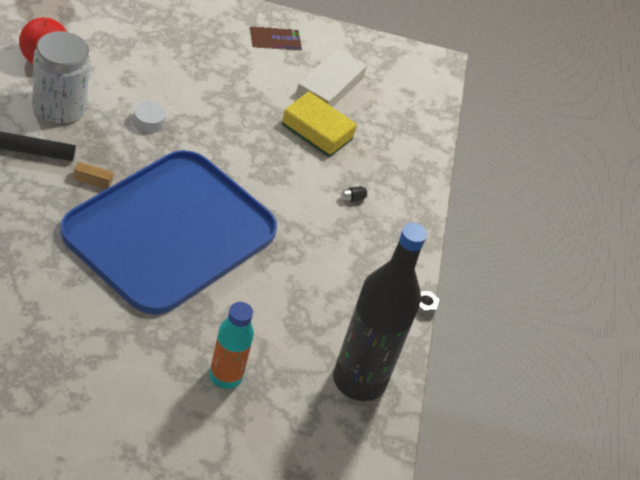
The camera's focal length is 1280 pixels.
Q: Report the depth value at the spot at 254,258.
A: I'd estimate 185 cm.
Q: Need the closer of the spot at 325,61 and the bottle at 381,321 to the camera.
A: The bottle at 381,321 is closest.
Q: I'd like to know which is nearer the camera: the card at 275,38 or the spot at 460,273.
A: Should be the card at 275,38.
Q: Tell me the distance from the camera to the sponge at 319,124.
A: Looks like 201 cm.
